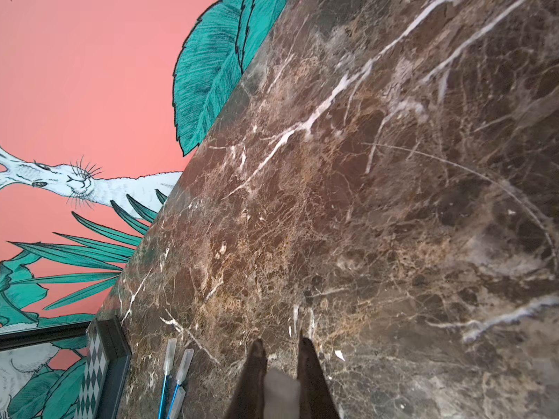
Question: If I'm looking through this camera, how far away is the cap near x=282, y=388?
a) 0.053 meters b) 0.078 meters c) 0.037 meters d) 0.113 meters
Answer: b

Question: The spot at x=45, y=153 — depth?
a) 0.645 meters b) 0.332 meters
Answer: b

Question: Could you figure out which of the spot at x=56, y=185 and the spot at x=361, y=336 is farther away?
a) the spot at x=361, y=336 b) the spot at x=56, y=185
Answer: b

Question: Please give distance of the spot at x=56, y=185 from the cap near x=282, y=388.
a) 0.822 meters b) 1.444 meters c) 2.537 meters d) 0.468 meters
Answer: d

